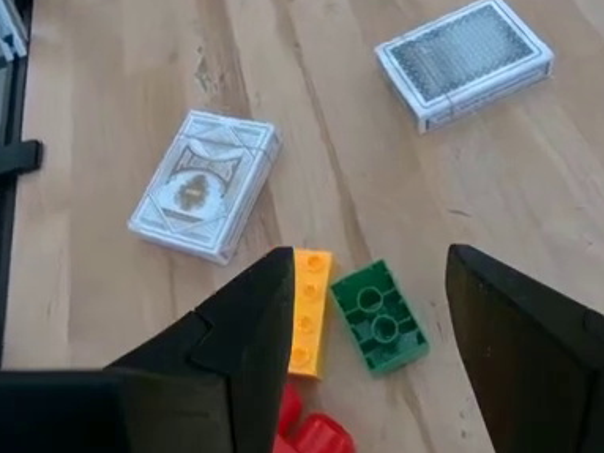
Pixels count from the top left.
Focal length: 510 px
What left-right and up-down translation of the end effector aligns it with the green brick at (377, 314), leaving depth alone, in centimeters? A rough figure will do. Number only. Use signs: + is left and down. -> -2, 10
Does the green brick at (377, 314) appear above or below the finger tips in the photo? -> below
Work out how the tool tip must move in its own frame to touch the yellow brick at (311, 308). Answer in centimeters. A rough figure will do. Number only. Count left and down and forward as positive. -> 1, 10, 12
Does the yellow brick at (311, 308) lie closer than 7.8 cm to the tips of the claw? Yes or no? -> no
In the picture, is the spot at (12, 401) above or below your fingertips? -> below
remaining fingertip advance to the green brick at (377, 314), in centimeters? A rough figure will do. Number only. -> 12
